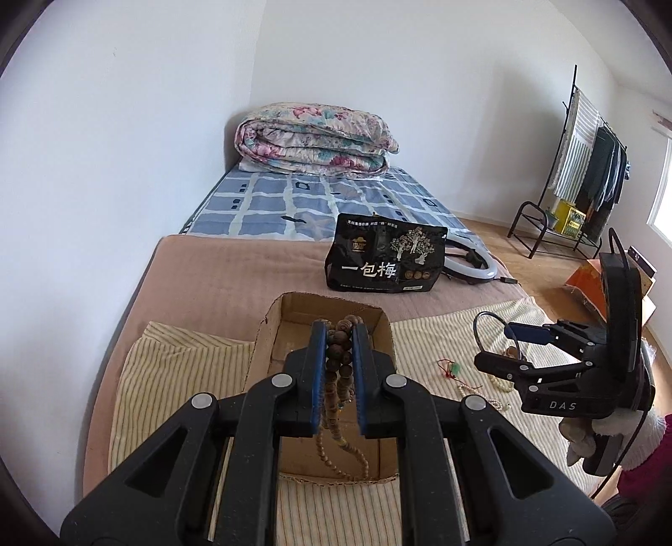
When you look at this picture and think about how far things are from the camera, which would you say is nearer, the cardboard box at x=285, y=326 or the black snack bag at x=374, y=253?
Going with the cardboard box.
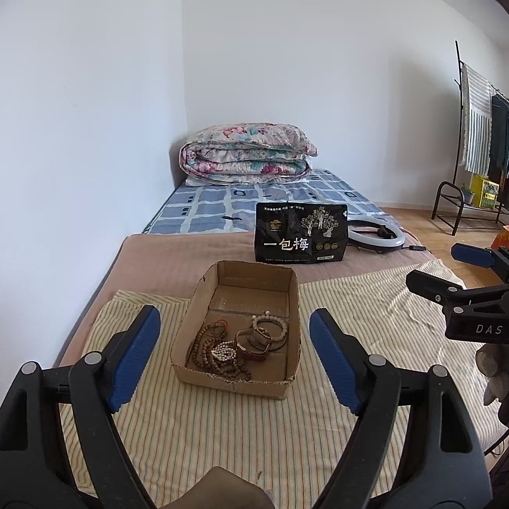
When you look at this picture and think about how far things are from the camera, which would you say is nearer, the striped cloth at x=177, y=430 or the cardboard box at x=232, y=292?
Going with the striped cloth.
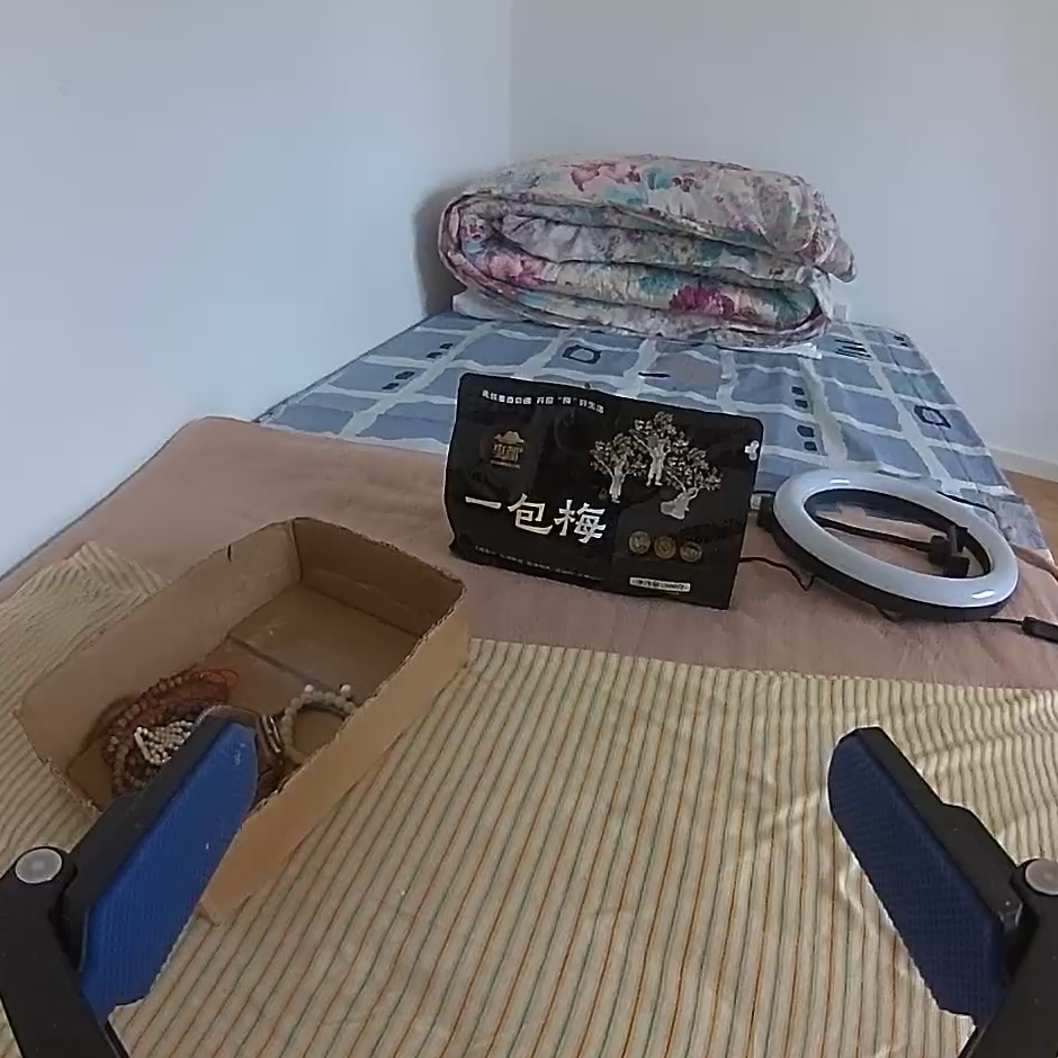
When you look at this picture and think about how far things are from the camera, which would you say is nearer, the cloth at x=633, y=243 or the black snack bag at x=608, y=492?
Going with the black snack bag.
